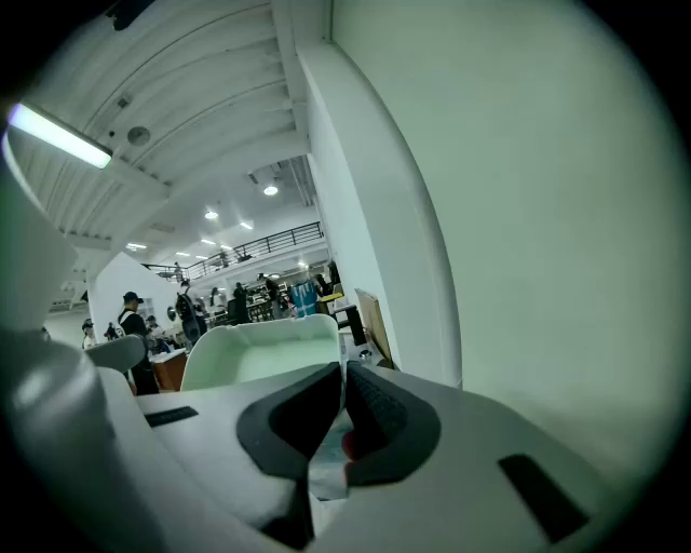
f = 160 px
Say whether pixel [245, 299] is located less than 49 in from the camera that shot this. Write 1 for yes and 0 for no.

0

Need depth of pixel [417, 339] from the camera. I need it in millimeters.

About 468 mm from the camera.

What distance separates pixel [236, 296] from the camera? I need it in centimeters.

Roughly 264.3 cm from the viewpoint.

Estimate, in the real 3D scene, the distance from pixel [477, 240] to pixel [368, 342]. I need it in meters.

Around 0.568 m, point to point.

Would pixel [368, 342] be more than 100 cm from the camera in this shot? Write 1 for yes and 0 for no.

0

